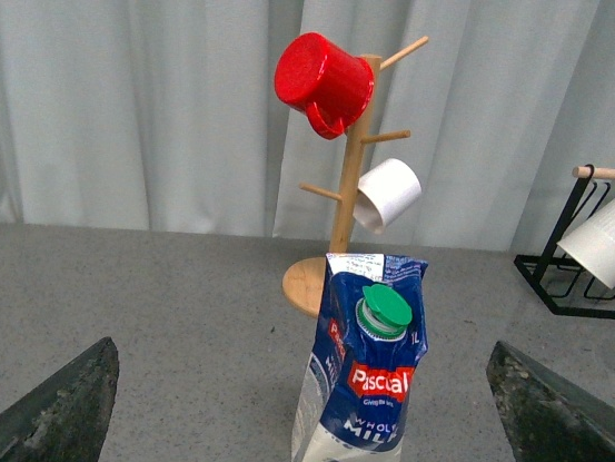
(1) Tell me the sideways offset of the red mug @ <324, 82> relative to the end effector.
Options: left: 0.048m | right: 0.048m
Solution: right: 0.048m
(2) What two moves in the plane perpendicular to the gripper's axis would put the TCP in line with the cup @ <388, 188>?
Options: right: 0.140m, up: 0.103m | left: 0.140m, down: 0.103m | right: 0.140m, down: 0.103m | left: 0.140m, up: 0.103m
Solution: right: 0.140m, down: 0.103m
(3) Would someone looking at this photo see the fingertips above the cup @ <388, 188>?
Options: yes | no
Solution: no
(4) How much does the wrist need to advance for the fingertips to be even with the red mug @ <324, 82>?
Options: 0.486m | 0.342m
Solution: 0.342m
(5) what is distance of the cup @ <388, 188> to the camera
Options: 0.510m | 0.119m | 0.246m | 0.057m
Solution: 0.510m
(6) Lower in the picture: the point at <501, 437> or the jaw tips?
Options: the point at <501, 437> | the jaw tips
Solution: the point at <501, 437>
